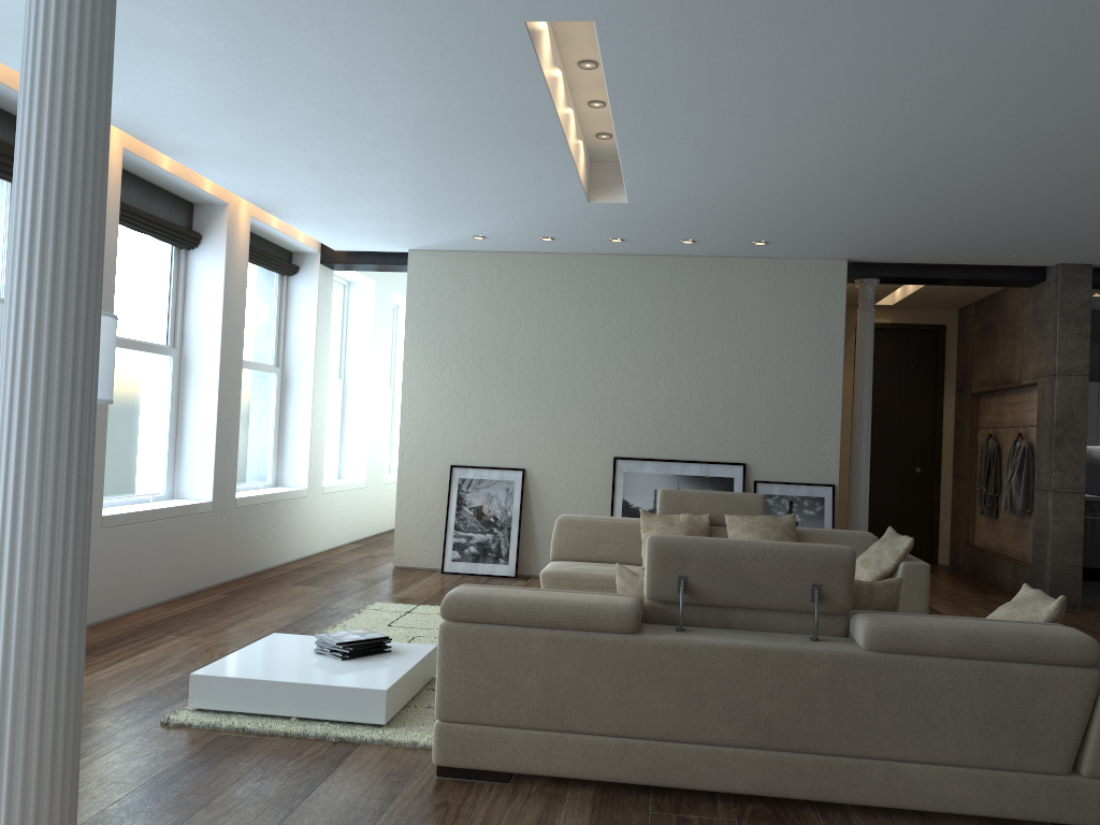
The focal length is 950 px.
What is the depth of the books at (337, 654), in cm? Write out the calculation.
Opposite edges: (314, 649), (367, 654)
True span ≈ 26.6 cm
Span in the image = sqrt((367 - 314)^2 + (654 - 649)^2) = 53 px
Distance from the camera = focal length * true span / span in the image = 950 * 26.6 / 53 = 476.8 cm
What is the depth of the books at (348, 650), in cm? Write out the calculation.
Opposite edges: (315, 651), (390, 647)
True span ≈ 37.5 cm
Span in the image = sqrt((390 - 315)^2 + (651 - 647)^2) = 75 px
Distance from the camera = focal length * true span / span in the image = 950 * 37.5 / 75 = 475.0 cm
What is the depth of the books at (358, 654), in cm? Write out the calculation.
Opposite edges: (314, 652), (391, 651)
True span ≈ 38.3 cm
Span in the image = sqrt((391 - 314)^2 + (652 - 651)^2) = 77 px
Distance from the camera = focal length * true span / span in the image = 950 * 38.3 / 77 = 472.5 cm
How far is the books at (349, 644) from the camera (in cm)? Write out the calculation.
Opposite edges: (315, 644), (391, 640)
True span ≈ 38.1 cm
Span in the image = sqrt((391 - 315)^2 + (644 - 640)^2) = 76 px
Distance from the camera = focal length * true span / span in the image = 950 * 38.1 / 76 = 476.2 cm
